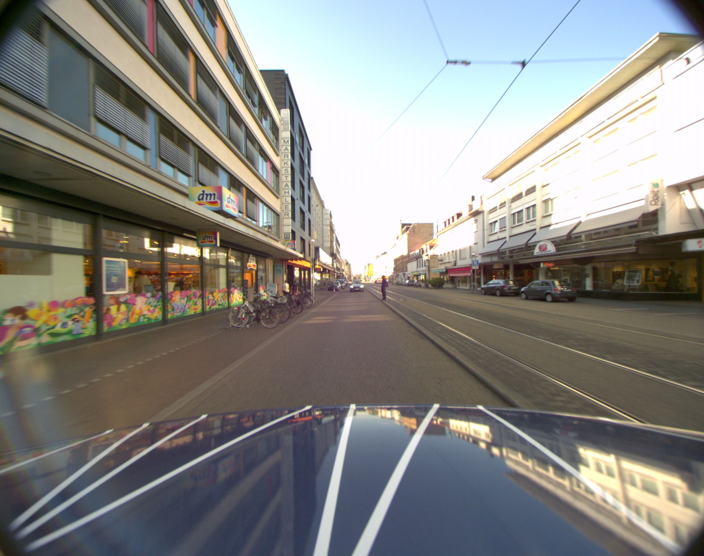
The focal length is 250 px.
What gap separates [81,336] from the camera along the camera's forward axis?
577 centimetres

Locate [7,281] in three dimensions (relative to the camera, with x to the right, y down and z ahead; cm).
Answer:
(-737, 1, 527)

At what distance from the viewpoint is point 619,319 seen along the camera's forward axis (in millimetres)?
9817

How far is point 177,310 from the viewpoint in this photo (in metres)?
8.90

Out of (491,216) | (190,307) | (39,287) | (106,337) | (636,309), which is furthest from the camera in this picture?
(491,216)

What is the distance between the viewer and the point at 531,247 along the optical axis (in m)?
24.0

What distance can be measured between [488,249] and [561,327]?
24.9m

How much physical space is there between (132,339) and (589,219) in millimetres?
25982

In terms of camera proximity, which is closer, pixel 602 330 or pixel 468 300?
pixel 602 330

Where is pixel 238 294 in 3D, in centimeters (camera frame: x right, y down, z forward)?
(-628, 73, 1348)

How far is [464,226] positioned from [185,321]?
38.2m

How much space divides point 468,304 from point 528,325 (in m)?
6.96

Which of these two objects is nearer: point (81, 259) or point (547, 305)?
point (81, 259)

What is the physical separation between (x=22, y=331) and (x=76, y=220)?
2544 mm

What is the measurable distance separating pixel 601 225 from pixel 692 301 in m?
6.02

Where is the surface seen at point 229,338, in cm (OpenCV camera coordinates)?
(-365, 172, 729)

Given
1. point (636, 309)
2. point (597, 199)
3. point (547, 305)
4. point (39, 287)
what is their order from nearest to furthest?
point (39, 287), point (636, 309), point (547, 305), point (597, 199)

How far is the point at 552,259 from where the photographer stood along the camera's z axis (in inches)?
752

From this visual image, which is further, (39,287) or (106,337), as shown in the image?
(106,337)

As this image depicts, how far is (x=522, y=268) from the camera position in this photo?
30464 millimetres

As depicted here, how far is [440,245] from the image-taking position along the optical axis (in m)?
48.3

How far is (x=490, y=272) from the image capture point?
31.4 metres

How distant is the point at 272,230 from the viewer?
18985 millimetres
